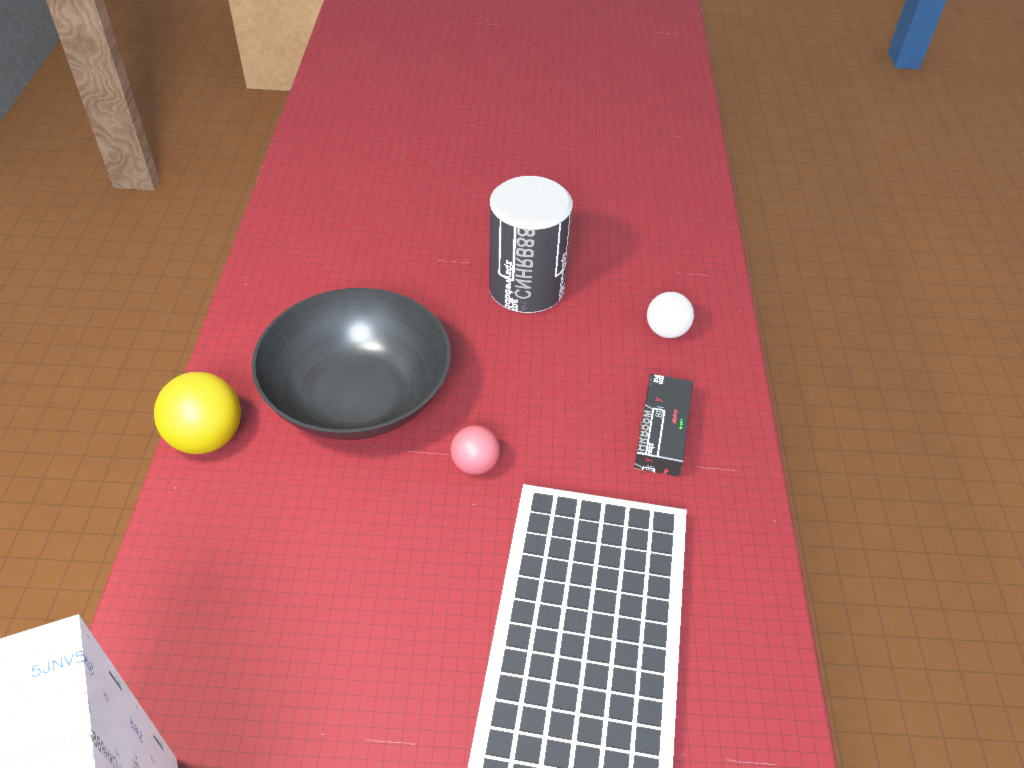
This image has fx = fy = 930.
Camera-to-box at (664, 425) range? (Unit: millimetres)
About 776 mm from the camera.

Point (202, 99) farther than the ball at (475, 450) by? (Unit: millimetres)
1485 mm behind.

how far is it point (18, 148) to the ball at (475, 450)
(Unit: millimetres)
About 1805 mm.

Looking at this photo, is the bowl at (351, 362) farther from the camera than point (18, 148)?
no

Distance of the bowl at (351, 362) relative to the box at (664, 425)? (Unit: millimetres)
Estimated: 283 mm.

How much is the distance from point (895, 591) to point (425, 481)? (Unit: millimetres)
Roughly 945 mm in a straight line.

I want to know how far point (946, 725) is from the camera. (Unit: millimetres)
1272 mm from the camera.

